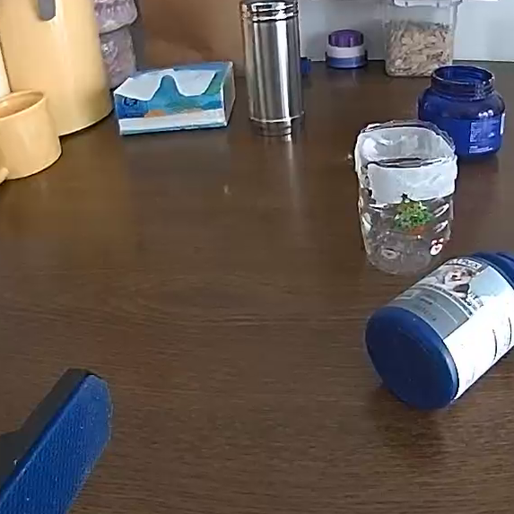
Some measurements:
**Question:** Given that the dark blue jar won't move, must the tissue box at (188, 94) go left or right to reach it?
**Answer:** Right

**Question:** With the gripper fingers opening to 4 cm, is the dark blue jar too wide to fit between them?
**Answer:** Yes

